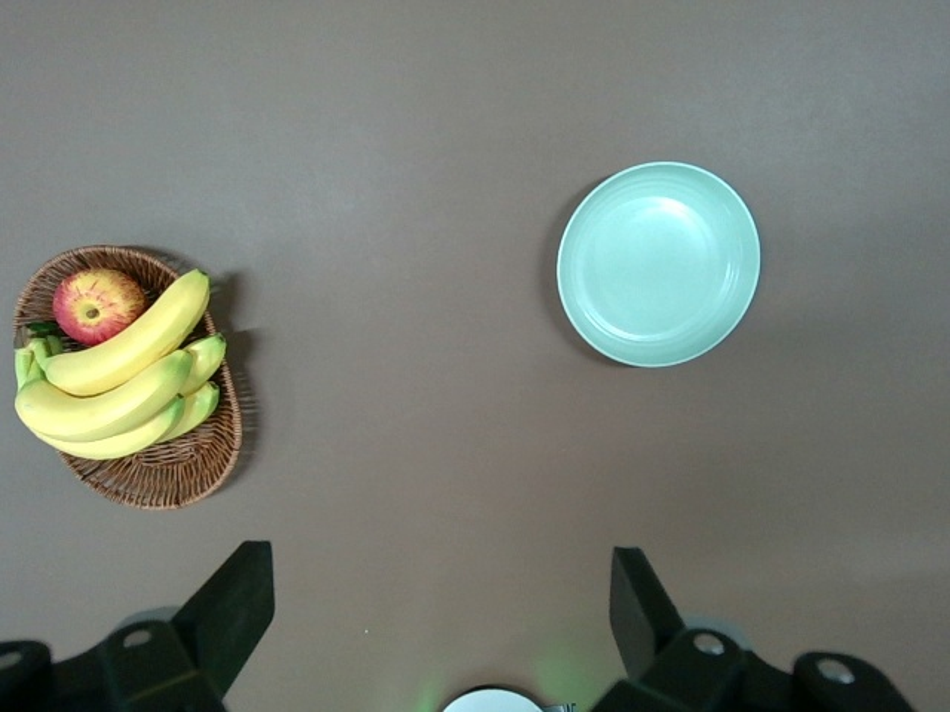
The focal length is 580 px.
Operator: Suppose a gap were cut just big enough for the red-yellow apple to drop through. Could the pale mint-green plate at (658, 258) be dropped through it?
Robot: no
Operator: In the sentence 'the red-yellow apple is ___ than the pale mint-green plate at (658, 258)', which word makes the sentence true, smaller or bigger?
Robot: smaller
